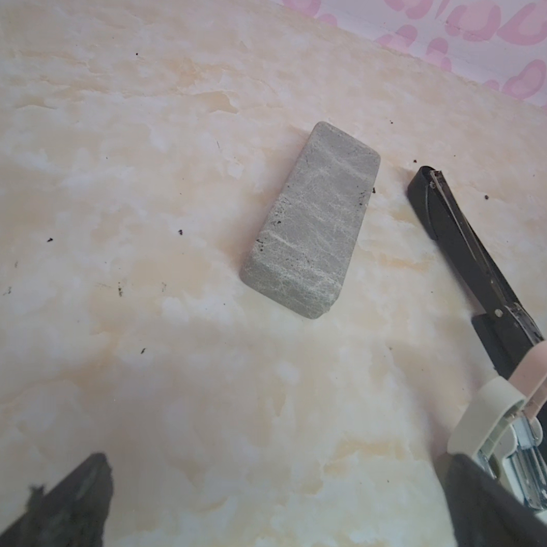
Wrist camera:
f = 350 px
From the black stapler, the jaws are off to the left as seen in the photo.
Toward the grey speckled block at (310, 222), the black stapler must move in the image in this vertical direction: up.
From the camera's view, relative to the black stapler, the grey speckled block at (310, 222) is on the left.
